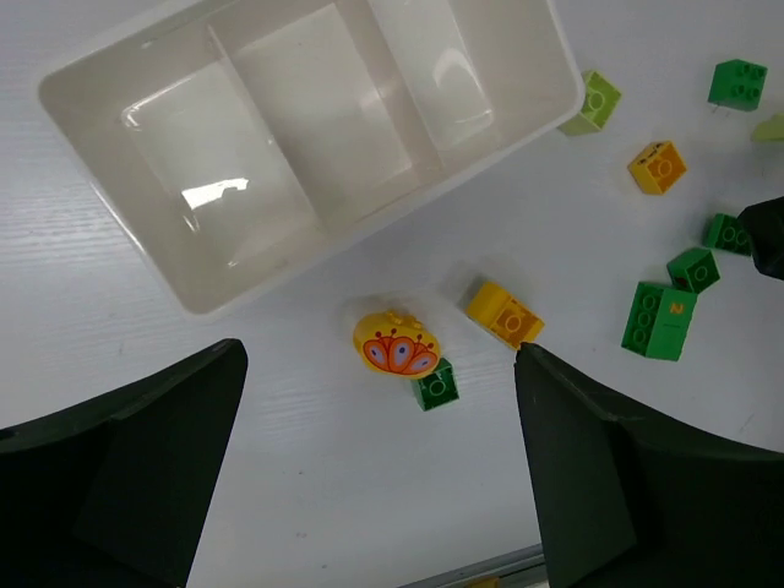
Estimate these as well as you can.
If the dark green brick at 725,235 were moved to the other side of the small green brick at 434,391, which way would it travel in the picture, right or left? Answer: Left.
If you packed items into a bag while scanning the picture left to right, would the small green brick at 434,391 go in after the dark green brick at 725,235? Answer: No.
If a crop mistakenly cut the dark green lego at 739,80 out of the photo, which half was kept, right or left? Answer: Left.
